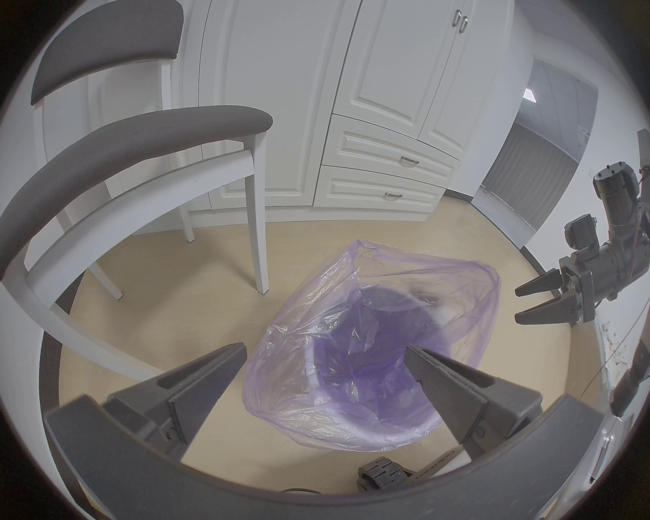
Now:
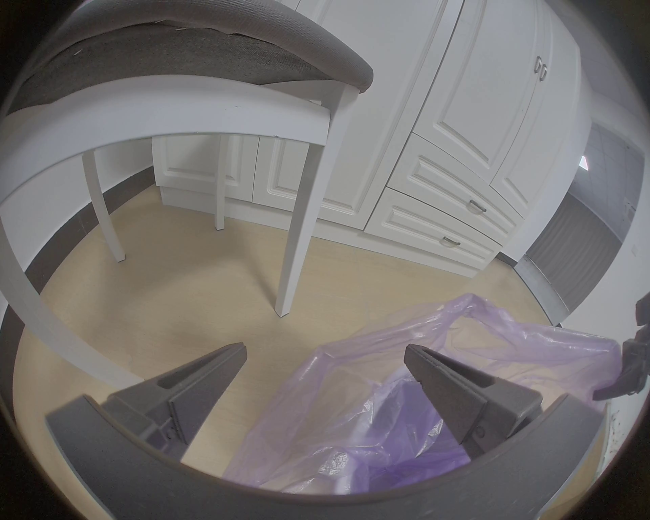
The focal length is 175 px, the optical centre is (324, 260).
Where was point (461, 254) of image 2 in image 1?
[406, 203]
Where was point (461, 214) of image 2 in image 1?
[395, 170]
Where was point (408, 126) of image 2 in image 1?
[328, 109]
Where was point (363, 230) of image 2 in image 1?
[312, 205]
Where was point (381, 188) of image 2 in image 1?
[317, 167]
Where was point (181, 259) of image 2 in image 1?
[170, 276]
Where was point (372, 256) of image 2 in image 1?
[326, 224]
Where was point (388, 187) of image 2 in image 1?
[323, 165]
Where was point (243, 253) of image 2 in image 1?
[218, 254]
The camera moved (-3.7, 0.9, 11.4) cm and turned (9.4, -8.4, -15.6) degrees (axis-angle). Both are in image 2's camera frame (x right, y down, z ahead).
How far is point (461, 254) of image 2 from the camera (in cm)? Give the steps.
In image 1: (406, 203)
Lens distortion: too large to triangulate
Estimated depth ≈ 70.6 cm
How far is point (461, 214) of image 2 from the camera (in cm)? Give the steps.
In image 1: (395, 170)
Lens distortion: too large to triangulate
Estimated depth ≈ 56.7 cm
